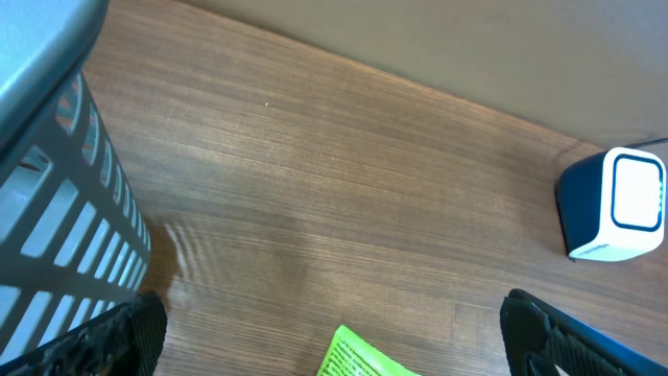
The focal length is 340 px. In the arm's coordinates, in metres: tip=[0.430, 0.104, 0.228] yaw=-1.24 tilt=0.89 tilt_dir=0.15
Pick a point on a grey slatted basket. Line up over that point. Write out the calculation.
Grey slatted basket: at (75, 238)
Where the gripper would land: (275, 328)
Error right in the image ≈ -0.099 m
Error up in the image ≈ 0.030 m
Image right, in the arm's axes = (cos(yaw), sin(yaw)) = (cos(-1.24), sin(-1.24)) = (0.325, -0.946)
Image up, in the arm's axes = (-sin(yaw), cos(yaw)) = (0.946, 0.325)
Move = error right · image right + error up · image up = -0.099 · (0.325, -0.946) + 0.030 · (0.946, 0.325) = (-0.004, 0.103) m
Target = tip + move = (0.430, 0.104) + (-0.004, 0.103) = (0.426, 0.207) m
Distance to move = √((-0.004)² + 0.103²) = 0.103 m
Lined up before the move (within 0.02 m)? 0.103 ≥ 0.02, so no
